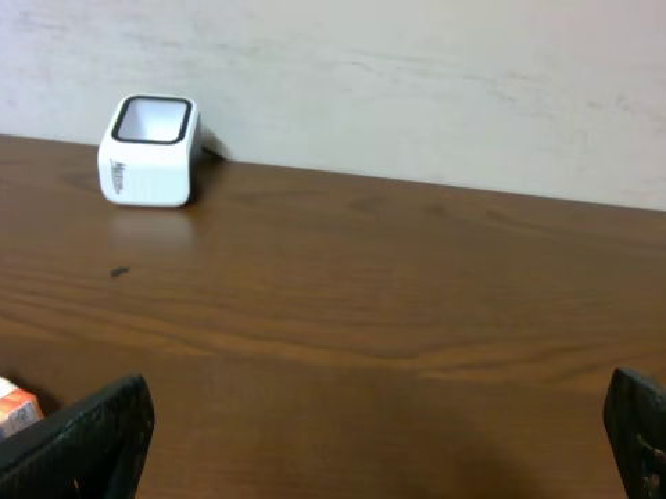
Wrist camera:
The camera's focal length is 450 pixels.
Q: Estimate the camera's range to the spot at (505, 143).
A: 56.8 cm from the camera.
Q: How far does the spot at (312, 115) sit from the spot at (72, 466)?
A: My estimate is 54.3 cm.
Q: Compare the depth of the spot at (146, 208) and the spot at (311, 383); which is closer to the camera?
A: Going with the spot at (311, 383).
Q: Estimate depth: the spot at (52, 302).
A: The camera is 35.7 cm from the spot at (52, 302).
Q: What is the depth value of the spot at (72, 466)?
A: Depth: 7.4 cm.
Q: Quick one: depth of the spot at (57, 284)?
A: Somewhere near 37.5 cm.
